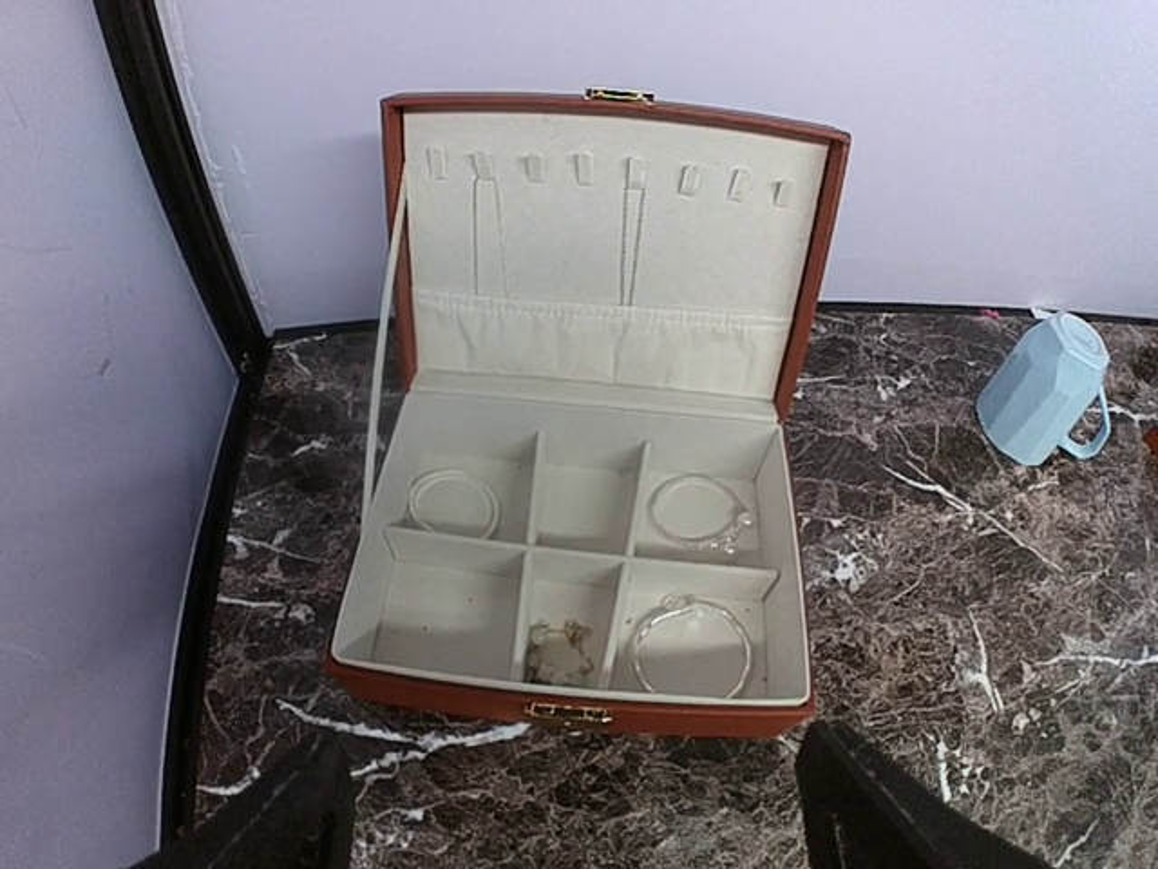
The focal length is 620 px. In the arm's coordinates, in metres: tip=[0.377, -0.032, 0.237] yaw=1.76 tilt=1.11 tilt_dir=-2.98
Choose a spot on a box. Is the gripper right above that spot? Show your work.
Box: at (608, 257)
Spot straight below the gripper: (555, 834)
Error right in the picture ≈ 0.026 m
Error up in the picture ≈ 0.264 m
Picture right, in the arm's axes = (cos(yaw), sin(yaw)) = (cos(1.76), sin(1.76)) = (-0.188, 0.982)
Picture up, in the arm's axes = (-sin(yaw), cos(yaw)) = (-0.982, -0.188)
Move = error right * picture right + error up * picture up = 0.026 * (-0.188, 0.982) + 0.264 * (-0.982, -0.188) = (-0.264, -0.024) m
Goal = tip + move = (0.377, -0.032) + (-0.264, -0.024) = (0.113, -0.056) m
Distance to move = sqrt((-0.264)^2 + (-0.024)^2) = 0.265 m
Lined up (within 0.02 m)? 0.265 >= 0.02, so no
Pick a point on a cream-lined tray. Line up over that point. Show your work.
Cream-lined tray: at (424, 607)
Spot straight below the gripper: (555, 834)
Error right in the picture ≈ -0.074 m
Error up in the picture ≈ 0.124 m
Picture right, in the arm's axes = (cos(yaw), sin(yaw)) = (cos(1.76), sin(1.76)) = (-0.188, 0.982)
Picture up, in the arm's axes = (-sin(yaw), cos(yaw)) = (-0.982, -0.188)
Move = error right * picture right + error up * picture up = -0.074 * (-0.188, 0.982) + 0.124 * (-0.982, -0.188) = (-0.108, -0.096) m
Goal = tip + move = (0.377, -0.032) + (-0.108, -0.096) = (0.269, -0.128) m
Distance to move = sqrt((-0.108)^2 + (-0.096)^2) = 0.144 m
Lined up before the move (within 0.02 m)? 0.144 >= 0.02, so no
